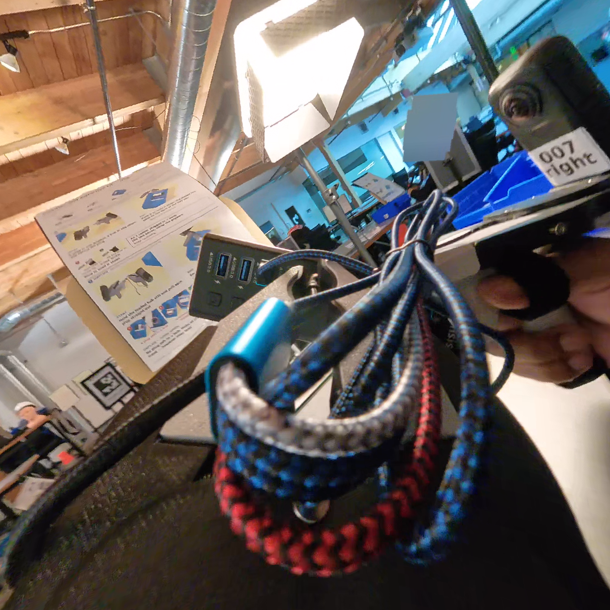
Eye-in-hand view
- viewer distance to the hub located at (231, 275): 0.17m
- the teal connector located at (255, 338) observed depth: 0.06m
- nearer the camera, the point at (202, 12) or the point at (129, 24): the point at (202, 12)
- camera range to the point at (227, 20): 2.54m
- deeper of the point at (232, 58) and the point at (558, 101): the point at (232, 58)
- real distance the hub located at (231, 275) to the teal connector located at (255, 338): 0.11m
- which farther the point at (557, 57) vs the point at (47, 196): the point at (47, 196)
